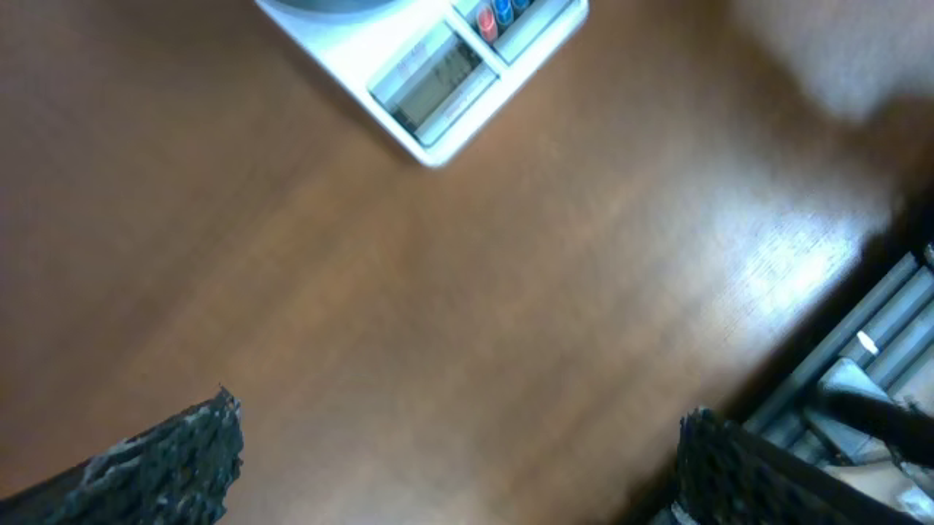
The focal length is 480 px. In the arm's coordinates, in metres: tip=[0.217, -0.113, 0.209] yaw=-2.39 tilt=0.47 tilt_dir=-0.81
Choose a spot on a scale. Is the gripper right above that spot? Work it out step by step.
Scale: at (432, 59)
Going straight down, the gripper lands at: (466, 320)
Gap right in the image ≈ -0.023 m
Gap up in the image ≈ 0.165 m
Image right, in the arm's axes = (cos(yaw), sin(yaw)) = (cos(-2.39), sin(-2.39)) = (-0.731, -0.683)
Image up, in the arm's axes = (-sin(yaw), cos(yaw)) = (0.683, -0.731)
Move = gap right · image right + gap up · image up = -0.023 · (-0.731, -0.683) + 0.165 · (0.683, -0.731) = (0.130, -0.105) m
Goal = tip + move = (0.217, -0.113) + (0.130, -0.105) = (0.347, -0.218) m
Distance to move = √(0.130² + (-0.105)²) = 0.167 m
Lined up (within 0.02 m)? 0.167 ≥ 0.02, so no
